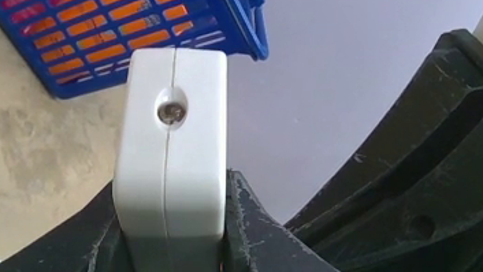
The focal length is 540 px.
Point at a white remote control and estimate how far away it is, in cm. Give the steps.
Position in the image: (173, 172)
Opposite edges: (116, 207), (225, 210)
Apparent size = √((225 - 116)² + (210 - 207)²) = 109 px
True size ≈ 1.9 cm
Depth = focal length · true size / apparent size = 540 · 1.9 / 109 = 9.4 cm
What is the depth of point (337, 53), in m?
0.765
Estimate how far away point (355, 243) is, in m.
0.183
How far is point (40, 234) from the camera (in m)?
0.421
